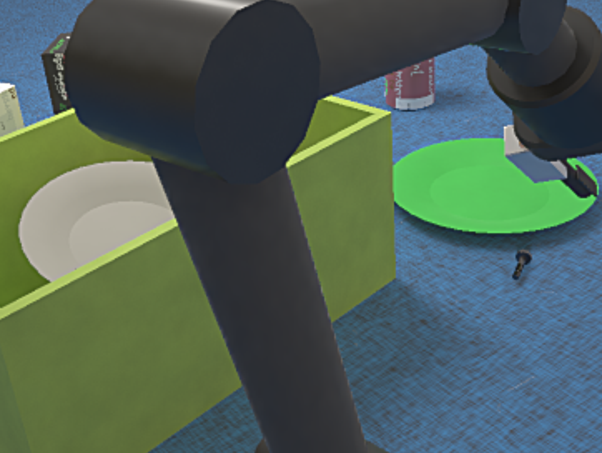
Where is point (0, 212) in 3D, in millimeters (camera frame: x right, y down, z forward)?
(-279, -13, 752)

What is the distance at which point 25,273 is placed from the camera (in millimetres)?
795

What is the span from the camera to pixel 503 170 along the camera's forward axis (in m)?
0.965

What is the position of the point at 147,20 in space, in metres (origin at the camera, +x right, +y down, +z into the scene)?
(-0.044, -0.059, 0.233)

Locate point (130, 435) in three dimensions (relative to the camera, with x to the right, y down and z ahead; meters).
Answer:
(-0.125, 0.152, 0.611)

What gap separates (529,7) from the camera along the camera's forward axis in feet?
1.331

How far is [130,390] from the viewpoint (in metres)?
0.596

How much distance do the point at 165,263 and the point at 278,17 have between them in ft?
1.209

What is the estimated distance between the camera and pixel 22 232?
688 millimetres

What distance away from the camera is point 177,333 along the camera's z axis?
61.3 cm

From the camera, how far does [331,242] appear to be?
0.715m

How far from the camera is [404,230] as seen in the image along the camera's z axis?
87.7cm

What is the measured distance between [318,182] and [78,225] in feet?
0.729

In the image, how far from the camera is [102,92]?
24.2 centimetres
